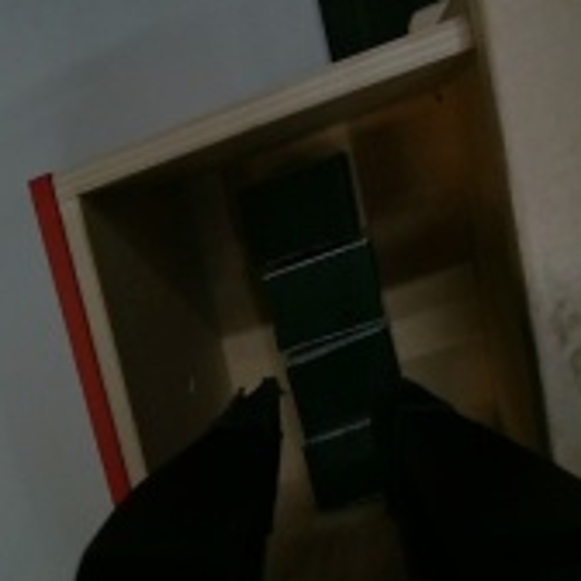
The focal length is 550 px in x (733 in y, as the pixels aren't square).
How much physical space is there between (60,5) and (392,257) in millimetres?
140

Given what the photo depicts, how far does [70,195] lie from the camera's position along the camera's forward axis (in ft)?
0.431

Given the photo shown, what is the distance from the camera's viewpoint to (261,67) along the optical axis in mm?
201

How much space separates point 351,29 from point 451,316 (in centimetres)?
8.5

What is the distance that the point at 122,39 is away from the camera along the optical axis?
0.205 m

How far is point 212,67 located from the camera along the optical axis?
203 millimetres

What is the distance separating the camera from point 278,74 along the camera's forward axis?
200 mm

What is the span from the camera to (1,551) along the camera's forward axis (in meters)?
0.232

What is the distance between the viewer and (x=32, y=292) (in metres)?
0.216

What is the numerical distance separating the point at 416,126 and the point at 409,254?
34mm

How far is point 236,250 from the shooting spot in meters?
0.207

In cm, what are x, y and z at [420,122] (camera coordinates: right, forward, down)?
(4.6, 19.3, -4.4)

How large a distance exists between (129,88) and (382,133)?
94 millimetres

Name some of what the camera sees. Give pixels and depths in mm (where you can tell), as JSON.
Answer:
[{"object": "open wooden box", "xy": [430, 198], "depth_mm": 197}, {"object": "green roll", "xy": [337, 465]}]

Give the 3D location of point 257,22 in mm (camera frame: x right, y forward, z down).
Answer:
(-12, 200, -72)
